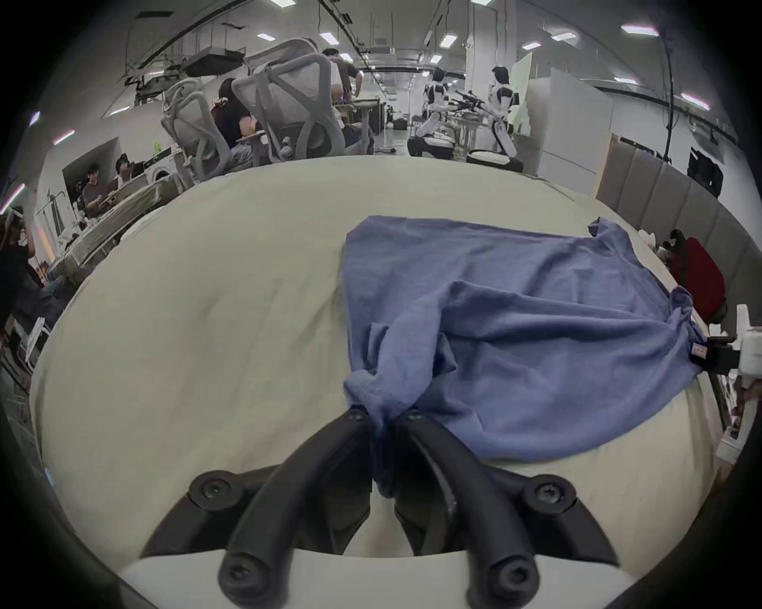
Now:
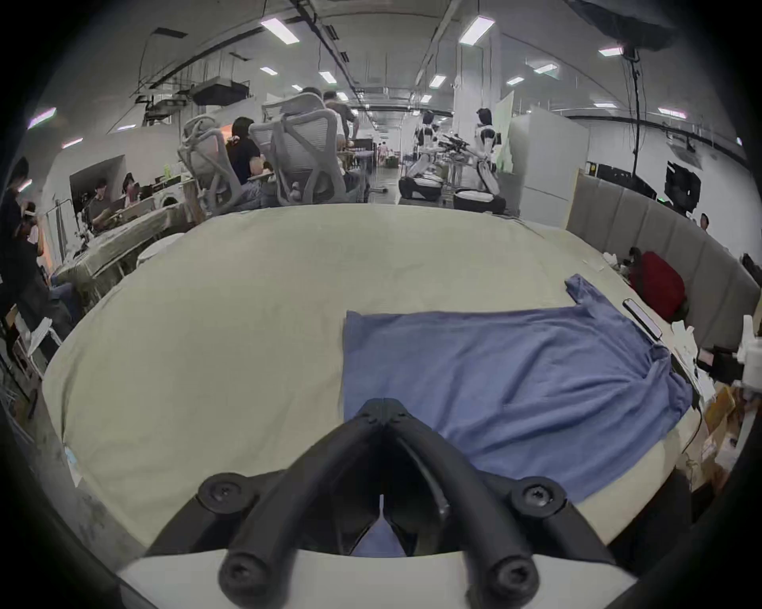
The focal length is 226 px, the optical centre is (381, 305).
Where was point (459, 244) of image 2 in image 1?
[485, 199]
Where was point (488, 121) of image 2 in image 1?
[505, 80]
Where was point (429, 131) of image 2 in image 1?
[440, 88]
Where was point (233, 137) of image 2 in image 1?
[221, 99]
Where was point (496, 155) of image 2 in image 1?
[513, 115]
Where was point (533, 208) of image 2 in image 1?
[551, 175]
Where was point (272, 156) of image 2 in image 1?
[258, 110]
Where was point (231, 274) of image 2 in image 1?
[185, 247]
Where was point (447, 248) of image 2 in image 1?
[469, 202]
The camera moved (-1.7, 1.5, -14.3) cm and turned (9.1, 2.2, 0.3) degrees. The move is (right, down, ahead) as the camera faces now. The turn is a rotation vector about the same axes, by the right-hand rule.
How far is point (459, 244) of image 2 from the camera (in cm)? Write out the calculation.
Match in image 1: (485, 199)
Lens distortion: too large to triangulate
Estimated depth ≈ 57.8 cm
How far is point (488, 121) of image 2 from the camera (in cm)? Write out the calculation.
Match in image 1: (505, 80)
Lens distortion: too large to triangulate
Estimated depth ≈ 203.8 cm
